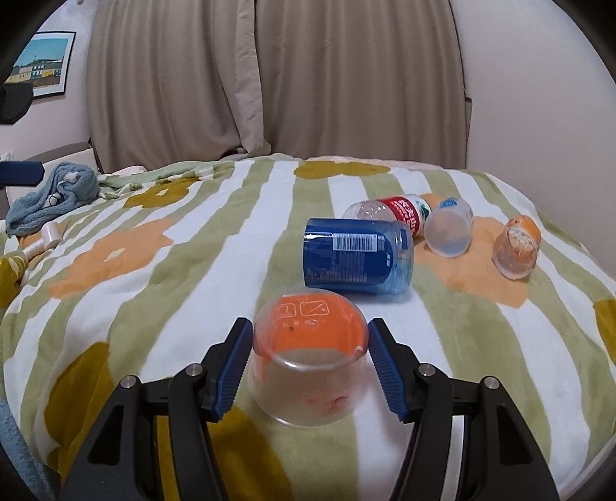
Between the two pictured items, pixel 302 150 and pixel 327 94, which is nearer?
pixel 327 94

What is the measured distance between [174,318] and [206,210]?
29.9cm

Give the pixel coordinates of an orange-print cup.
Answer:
[516,247]

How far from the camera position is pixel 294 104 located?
0.834 metres

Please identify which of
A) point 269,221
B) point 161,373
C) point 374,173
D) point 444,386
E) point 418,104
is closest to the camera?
point 444,386

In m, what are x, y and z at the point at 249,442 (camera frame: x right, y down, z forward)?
(-0.031, 0.092, 0.092)

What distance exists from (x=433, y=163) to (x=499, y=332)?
101.3cm

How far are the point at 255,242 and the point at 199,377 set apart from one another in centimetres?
21.8

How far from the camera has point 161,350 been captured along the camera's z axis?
0.448 ft

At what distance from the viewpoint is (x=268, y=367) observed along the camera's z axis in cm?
9.5

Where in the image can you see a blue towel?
(50, 197)

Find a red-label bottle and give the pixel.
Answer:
(389, 214)

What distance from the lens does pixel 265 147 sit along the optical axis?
0.784 m

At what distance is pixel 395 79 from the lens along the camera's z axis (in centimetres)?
72.3

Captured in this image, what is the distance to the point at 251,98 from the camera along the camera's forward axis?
67.9 centimetres

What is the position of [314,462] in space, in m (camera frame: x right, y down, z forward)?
(0.002, 0.096, 0.084)

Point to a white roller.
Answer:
(42, 241)

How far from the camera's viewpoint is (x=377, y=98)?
30.81 inches

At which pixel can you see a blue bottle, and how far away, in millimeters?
(358,256), 171 millimeters

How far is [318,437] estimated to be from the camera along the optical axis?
97 mm

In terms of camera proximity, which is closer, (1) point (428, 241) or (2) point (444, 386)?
(2) point (444, 386)

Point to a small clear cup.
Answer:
[449,231]

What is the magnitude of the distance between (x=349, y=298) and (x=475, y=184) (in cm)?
44.6
